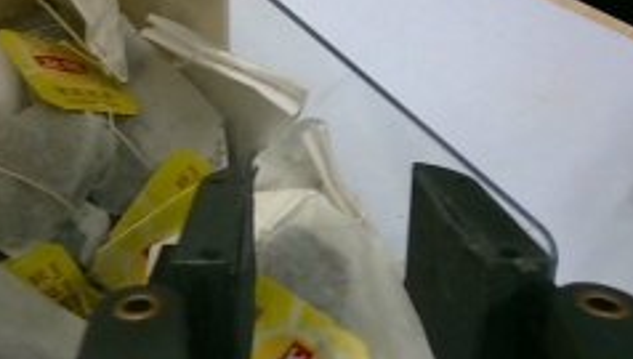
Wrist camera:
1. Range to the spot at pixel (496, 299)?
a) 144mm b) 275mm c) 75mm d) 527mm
c
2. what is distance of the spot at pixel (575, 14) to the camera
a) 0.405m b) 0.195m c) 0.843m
a
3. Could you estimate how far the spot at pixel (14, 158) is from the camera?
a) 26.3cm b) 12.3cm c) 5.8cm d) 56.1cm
b
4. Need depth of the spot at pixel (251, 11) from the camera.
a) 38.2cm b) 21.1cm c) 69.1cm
a
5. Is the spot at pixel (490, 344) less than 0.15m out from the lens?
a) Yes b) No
a
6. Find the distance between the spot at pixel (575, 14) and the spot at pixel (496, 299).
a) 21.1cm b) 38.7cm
b
